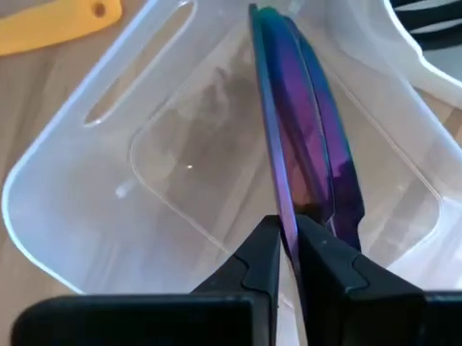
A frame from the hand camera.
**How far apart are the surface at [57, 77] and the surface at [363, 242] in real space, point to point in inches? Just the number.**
8.1

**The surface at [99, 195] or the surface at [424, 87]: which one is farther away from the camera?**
surface at [99, 195]

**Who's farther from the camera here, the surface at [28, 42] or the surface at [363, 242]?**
surface at [363, 242]

